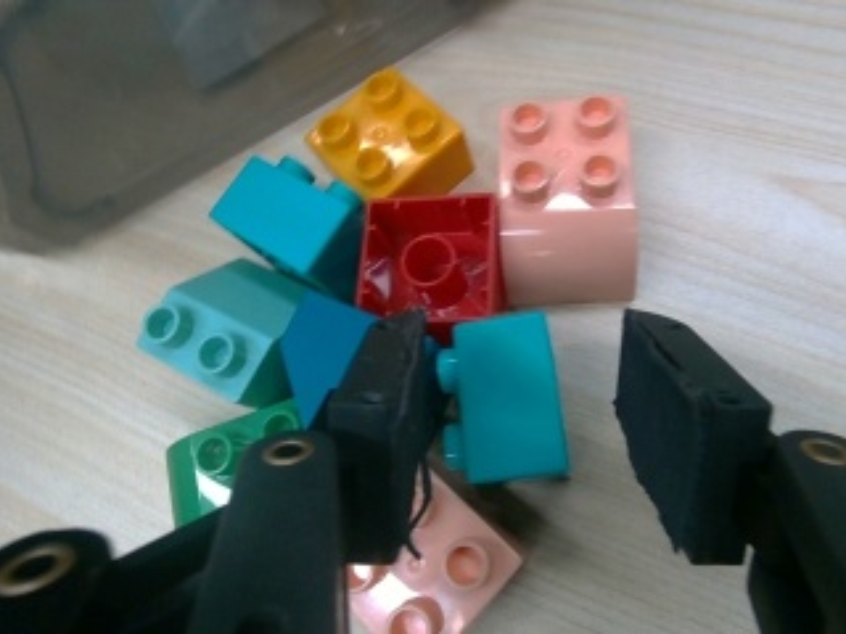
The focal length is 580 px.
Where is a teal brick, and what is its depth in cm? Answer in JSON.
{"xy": [506, 394], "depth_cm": 11.2}
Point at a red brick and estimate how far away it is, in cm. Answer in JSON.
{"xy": [429, 265], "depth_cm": 13.9}
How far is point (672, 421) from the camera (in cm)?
7.9
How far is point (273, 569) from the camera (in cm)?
5.1
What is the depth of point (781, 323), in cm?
13.8
